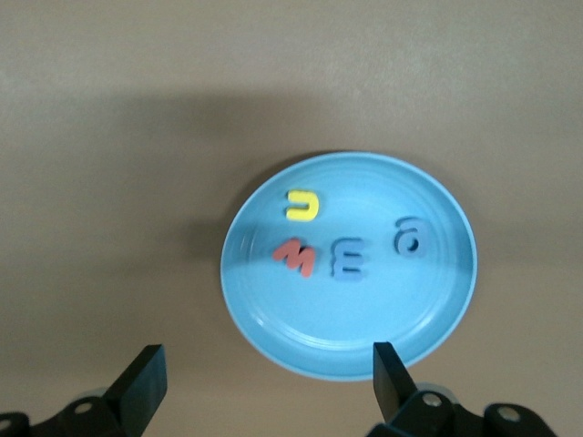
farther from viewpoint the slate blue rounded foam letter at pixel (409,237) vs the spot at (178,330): The spot at (178,330)
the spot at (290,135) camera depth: 10.4 in
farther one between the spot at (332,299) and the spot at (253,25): The spot at (332,299)
